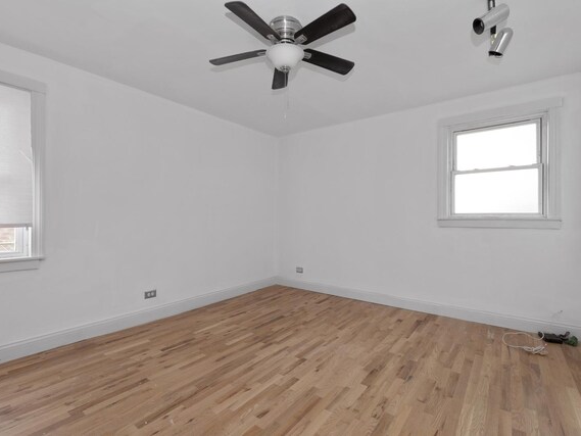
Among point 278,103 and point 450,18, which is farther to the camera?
point 278,103

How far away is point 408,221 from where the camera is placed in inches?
171

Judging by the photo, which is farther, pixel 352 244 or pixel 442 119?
pixel 352 244

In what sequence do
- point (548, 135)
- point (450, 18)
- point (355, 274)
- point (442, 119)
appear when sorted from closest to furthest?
point (450, 18), point (548, 135), point (442, 119), point (355, 274)

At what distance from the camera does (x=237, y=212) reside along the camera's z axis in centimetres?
501

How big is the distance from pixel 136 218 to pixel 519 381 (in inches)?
161

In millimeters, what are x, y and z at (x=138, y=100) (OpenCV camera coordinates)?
(-1836, -1416, 3666)

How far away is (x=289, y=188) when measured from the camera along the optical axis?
5.67 meters

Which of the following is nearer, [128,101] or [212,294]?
[128,101]

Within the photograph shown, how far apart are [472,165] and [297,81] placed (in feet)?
8.10

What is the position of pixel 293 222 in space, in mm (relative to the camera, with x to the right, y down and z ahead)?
(53, 76, 5599)

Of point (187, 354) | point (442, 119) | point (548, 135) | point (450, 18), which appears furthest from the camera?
point (442, 119)

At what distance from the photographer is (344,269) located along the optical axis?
4.96 m

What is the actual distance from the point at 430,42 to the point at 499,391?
286cm

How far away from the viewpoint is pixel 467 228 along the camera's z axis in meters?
3.90

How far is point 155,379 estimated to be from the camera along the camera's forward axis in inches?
95.7

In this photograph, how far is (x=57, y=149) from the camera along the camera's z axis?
9.92 ft

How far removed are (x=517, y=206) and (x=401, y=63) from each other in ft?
7.20

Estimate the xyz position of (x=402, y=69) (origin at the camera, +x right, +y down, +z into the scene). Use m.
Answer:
(1.15, -1.51, 3.14)

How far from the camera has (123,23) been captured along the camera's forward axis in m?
2.41

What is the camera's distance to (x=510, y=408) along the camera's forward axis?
6.94 feet

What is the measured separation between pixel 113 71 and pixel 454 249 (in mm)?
4510

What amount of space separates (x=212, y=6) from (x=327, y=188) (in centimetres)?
336
